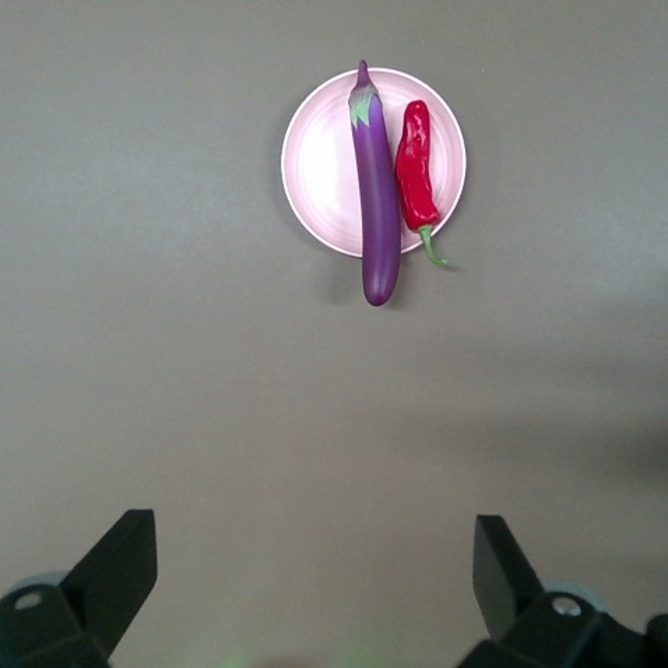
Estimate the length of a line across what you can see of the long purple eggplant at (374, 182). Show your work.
Actual size ~ 3.7 cm
Endpoints: (359, 184), (395, 181)
Size in the image = sqrt((395 - 359)**2 + (184 - 181)**2) = 36 px
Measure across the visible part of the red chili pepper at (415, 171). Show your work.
Actual size ~ 14.9 cm
Endpoints: (408, 106), (424, 249)
Size in the image = sqrt((424 - 408)**2 + (249 - 106)**2) = 144 px
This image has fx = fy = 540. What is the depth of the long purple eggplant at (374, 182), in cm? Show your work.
Distance from the camera = focal length * actual size / size in the image = 540 * 3.7 / 36 = 55.5 cm
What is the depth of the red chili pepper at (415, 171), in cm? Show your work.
Distance from the camera = focal length * actual size / size in the image = 540 * 14.9 / 144 = 55.9 cm
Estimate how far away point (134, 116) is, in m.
0.603
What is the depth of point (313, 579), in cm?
67.4
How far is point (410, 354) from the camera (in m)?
0.635
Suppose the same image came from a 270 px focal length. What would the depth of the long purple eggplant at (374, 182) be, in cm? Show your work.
Distance from the camera = focal length * actual size / size in the image = 270 * 3.7 / 36 = 27.8 cm
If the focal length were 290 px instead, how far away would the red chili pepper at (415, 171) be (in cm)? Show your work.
Distance from the camera = focal length * actual size / size in the image = 290 * 14.9 / 144 = 30.0 cm
